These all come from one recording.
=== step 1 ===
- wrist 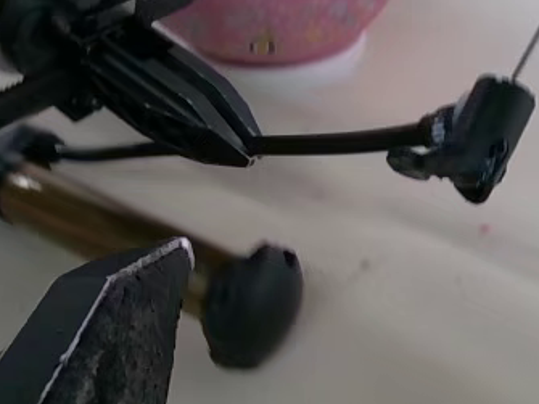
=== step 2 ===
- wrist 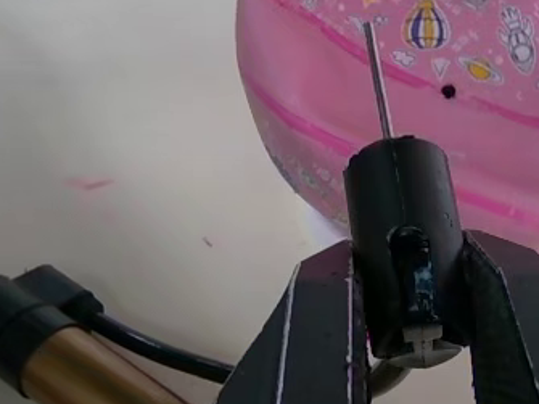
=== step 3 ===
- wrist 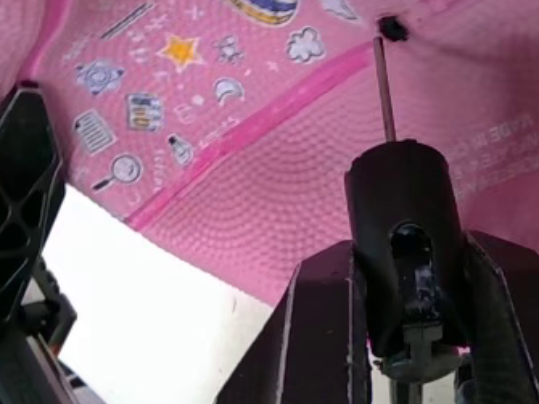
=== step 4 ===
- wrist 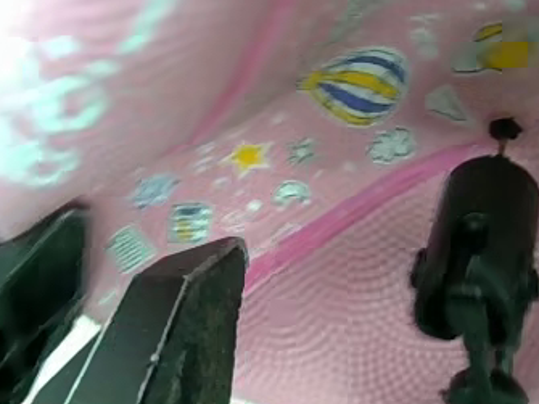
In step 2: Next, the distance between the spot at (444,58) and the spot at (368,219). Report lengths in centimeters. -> Around 16.2 cm, point to point.
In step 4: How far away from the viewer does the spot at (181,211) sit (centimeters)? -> I'd estimate 13.9 cm.
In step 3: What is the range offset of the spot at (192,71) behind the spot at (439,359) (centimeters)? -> Close to 5.6 cm.
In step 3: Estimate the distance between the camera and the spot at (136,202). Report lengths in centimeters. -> Somewhere near 16.3 cm.
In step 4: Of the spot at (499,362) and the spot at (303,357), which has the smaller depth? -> Going with the spot at (499,362).
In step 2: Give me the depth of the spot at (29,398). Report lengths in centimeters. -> Depth: 22.1 cm.
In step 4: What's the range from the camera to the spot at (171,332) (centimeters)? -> Estimated at 6.9 cm.
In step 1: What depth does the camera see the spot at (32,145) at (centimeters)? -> I'd say 31.6 cm.
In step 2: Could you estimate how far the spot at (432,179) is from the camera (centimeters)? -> About 9.7 cm.
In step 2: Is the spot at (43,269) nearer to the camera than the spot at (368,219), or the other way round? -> The spot at (368,219), I think.
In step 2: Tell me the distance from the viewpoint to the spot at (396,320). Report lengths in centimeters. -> 8.7 cm from the camera.
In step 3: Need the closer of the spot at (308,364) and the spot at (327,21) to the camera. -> the spot at (308,364)
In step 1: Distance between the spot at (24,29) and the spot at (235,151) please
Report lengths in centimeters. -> Looks like 8.5 cm.
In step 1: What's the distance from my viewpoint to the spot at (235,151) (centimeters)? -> It's 23.7 cm away.
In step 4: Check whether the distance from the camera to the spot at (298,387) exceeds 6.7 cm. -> yes
